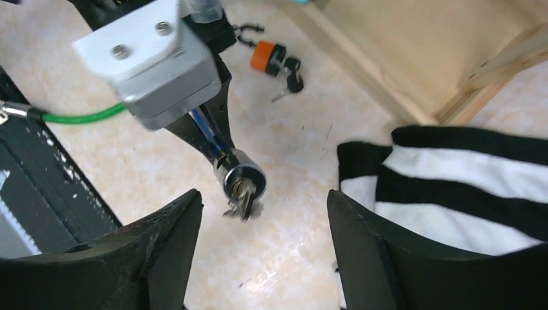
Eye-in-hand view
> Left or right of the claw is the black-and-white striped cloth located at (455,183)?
right
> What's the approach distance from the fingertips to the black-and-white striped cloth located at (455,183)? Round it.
5 inches
